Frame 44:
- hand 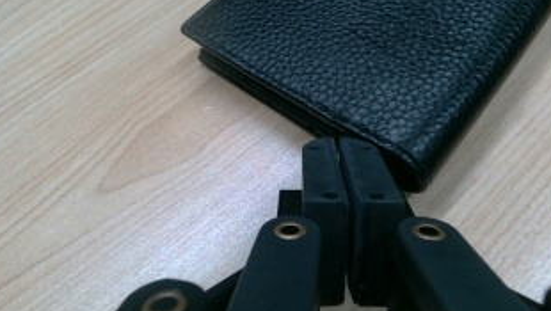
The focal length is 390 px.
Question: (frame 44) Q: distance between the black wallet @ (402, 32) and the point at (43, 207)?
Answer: 12.3 centimeters.

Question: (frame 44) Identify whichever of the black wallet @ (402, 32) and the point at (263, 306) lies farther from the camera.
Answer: The black wallet @ (402, 32).

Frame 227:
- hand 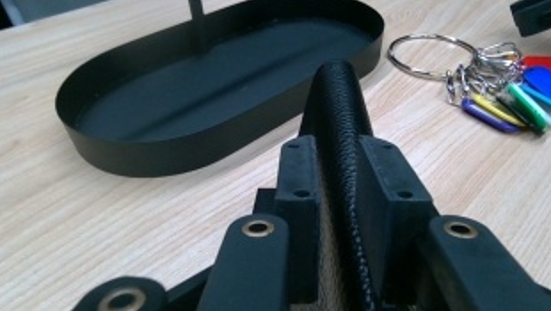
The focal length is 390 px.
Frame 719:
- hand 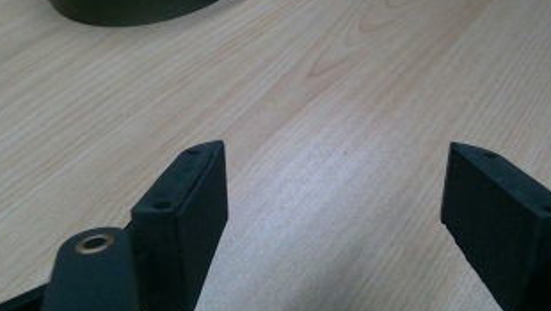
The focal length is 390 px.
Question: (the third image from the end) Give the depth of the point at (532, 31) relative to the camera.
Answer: 9.7 centimeters.

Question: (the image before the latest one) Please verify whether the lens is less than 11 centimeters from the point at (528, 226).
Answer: Nope.

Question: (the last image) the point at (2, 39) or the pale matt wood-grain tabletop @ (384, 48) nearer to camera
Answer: The pale matt wood-grain tabletop @ (384, 48).

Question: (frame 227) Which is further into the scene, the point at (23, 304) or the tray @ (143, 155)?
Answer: The tray @ (143, 155).

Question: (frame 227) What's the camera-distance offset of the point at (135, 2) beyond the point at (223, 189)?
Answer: 25.9 centimeters.

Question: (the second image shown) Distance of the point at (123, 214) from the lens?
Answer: 23.8 centimeters.

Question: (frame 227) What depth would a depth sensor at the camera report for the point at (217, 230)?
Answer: 22.5 centimeters.

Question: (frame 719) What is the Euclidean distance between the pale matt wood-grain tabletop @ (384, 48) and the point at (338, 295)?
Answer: 13.4 centimeters.

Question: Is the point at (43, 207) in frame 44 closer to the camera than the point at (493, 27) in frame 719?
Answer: Yep.

